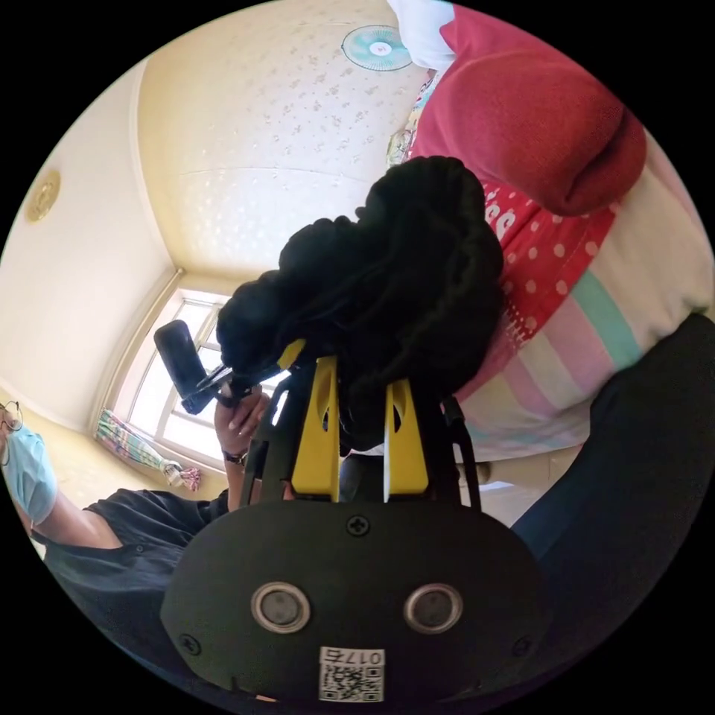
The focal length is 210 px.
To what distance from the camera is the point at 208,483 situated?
1425 millimetres

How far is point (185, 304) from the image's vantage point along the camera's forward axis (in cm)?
231.0

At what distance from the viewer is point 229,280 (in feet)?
7.78

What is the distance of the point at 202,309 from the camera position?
2.33 metres

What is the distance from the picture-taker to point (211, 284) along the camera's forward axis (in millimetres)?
2281

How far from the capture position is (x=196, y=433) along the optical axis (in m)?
1.72

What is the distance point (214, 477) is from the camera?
1.48 metres
